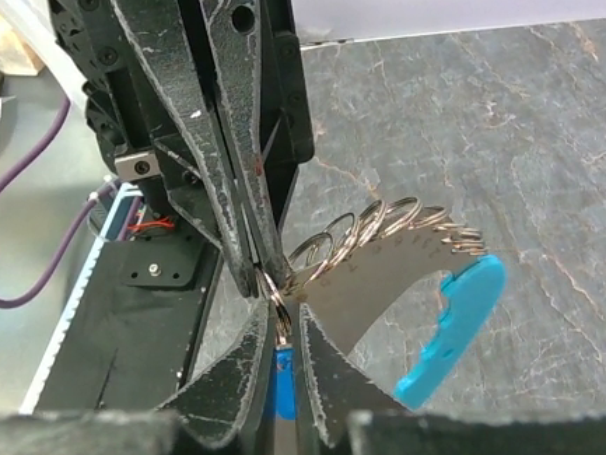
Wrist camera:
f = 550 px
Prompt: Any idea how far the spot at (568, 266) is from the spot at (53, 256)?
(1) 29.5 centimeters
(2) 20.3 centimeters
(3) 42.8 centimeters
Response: (3)

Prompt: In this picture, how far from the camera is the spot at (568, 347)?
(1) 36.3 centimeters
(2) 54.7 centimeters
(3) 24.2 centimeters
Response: (1)

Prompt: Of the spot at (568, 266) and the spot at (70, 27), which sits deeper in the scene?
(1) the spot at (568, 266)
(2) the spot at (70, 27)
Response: (1)

